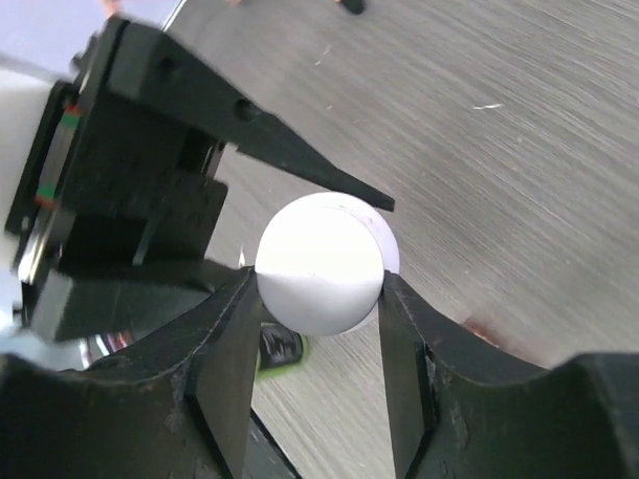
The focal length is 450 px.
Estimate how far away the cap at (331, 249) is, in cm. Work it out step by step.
Real span ≈ 4.7 cm
Endpoints: (283, 323), (364, 202)
Span in the image = sqrt((364 - 283)^2 + (323 - 202)^2) = 146 px
Distance from the camera = focal length * real span / span in the image = 450 * 4.7 / 146 = 14.5 cm
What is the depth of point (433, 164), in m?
0.416
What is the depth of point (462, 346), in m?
0.084
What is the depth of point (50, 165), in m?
0.135
